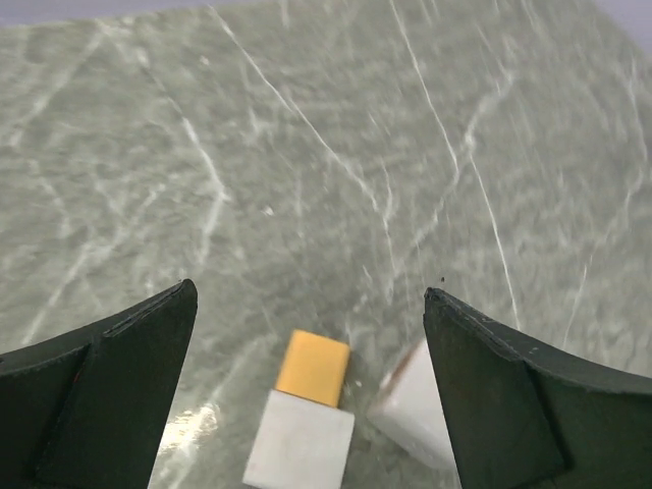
What's the camera's distance to the surface at [434, 321]? Roughly is fine. Spell it out. Thirteen centimetres.
What is the distance between the surface at [19, 451] and the surface at [434, 321], measured point to point? Roughly is fine. Spell it out. Eleven centimetres.
I'd like the distance from the camera to the surface at [532, 232]. Roughly is fine. Spell it out. Thirty-eight centimetres.
So how far is the surface at [532, 232] from the surface at [476, 397]? Roughly is fine. Spell it out. Thirty-three centimetres.
